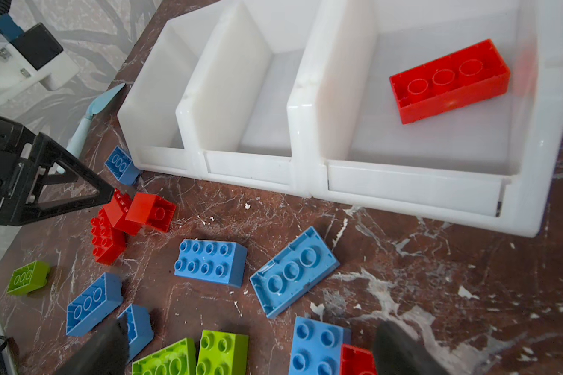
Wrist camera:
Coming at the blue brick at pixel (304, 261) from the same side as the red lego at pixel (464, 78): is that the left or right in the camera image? Right.
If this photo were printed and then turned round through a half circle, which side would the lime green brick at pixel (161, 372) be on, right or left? Right.
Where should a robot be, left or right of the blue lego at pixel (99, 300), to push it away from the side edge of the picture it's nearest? Left.
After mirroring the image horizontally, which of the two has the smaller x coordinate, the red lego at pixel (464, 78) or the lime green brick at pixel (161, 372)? The red lego.
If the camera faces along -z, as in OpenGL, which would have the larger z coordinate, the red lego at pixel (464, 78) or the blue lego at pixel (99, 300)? The red lego.
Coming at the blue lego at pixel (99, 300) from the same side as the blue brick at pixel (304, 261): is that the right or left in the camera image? Right.
